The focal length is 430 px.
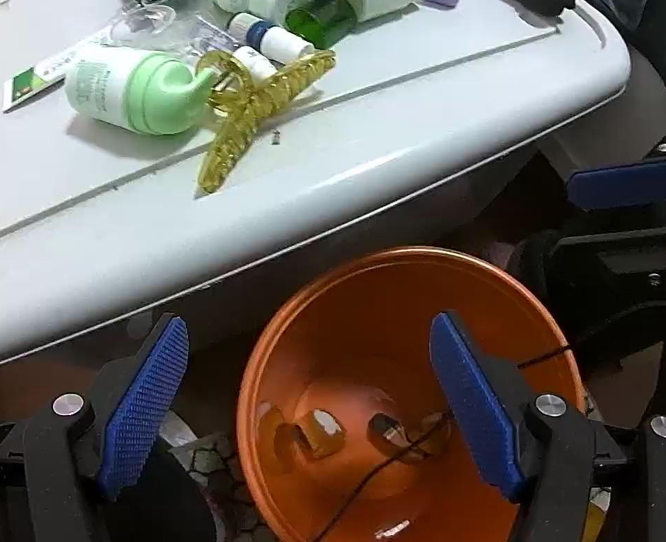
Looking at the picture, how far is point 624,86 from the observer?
0.928 feet

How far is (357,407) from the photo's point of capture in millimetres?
491

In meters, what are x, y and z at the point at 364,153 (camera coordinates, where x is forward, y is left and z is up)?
(0.231, -0.018, 0.065)

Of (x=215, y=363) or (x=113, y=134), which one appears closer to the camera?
(x=113, y=134)

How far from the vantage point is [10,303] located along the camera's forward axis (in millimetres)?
181

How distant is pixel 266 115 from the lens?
228mm

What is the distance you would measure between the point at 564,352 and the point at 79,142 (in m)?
0.358

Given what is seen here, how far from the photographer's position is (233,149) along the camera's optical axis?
0.220 meters

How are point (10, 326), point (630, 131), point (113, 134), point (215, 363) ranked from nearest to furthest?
point (10, 326) → point (113, 134) → point (630, 131) → point (215, 363)

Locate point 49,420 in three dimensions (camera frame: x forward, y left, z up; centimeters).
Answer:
(6.6, 5.4, -3.1)

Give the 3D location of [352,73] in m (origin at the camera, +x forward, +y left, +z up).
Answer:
(0.257, -0.014, 0.127)

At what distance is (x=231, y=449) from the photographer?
0.475 m

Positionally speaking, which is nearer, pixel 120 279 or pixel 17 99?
pixel 120 279

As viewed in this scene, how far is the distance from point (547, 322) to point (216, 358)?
1.309ft

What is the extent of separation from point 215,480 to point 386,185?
0.418 meters

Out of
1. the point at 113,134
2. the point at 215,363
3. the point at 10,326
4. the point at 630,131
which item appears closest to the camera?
the point at 10,326

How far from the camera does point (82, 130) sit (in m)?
0.229

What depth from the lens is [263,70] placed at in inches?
8.97

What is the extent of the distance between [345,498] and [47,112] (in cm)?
46.9

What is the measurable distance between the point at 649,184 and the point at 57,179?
303 mm

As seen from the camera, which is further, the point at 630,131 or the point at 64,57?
the point at 630,131

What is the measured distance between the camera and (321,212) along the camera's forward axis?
22.0 cm

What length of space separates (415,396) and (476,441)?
0.425m
